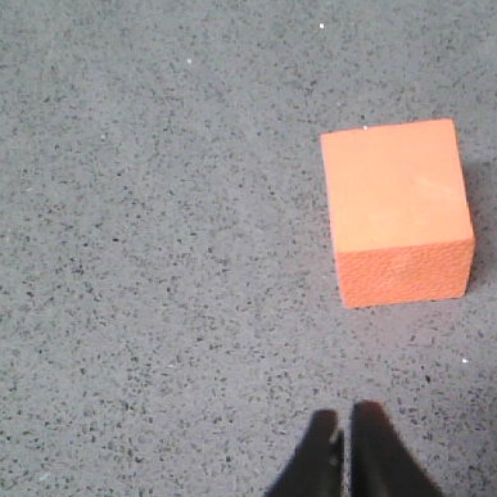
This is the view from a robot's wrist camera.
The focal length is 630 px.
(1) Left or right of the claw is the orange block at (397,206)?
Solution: Hmm, right.
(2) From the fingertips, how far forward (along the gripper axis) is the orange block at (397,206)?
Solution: 16.1 centimeters ahead.
